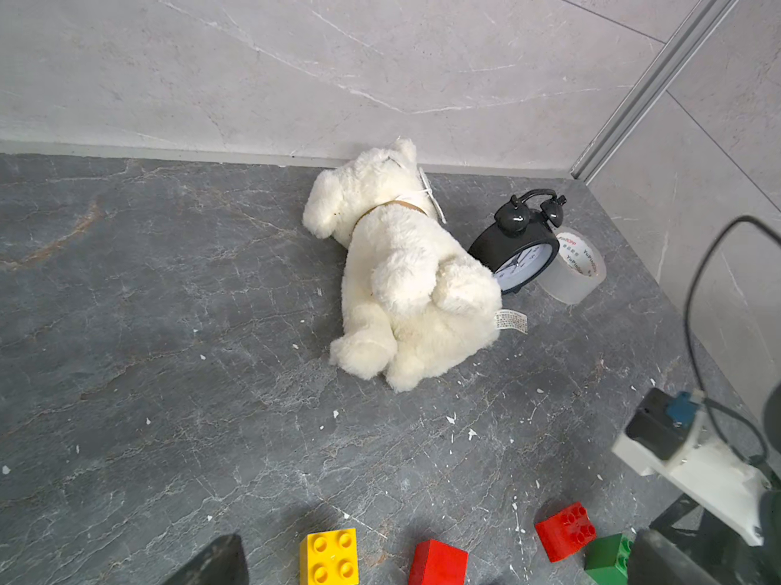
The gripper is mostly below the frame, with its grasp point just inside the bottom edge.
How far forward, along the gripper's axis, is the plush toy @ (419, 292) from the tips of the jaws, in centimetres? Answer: approximately 21.6 centimeters
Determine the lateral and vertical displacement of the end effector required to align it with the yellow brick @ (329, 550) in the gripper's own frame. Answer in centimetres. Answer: left by 6.9 centimeters, down by 14.3 centimeters
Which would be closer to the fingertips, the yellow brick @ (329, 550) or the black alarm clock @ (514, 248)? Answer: the yellow brick
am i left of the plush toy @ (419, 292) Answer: no
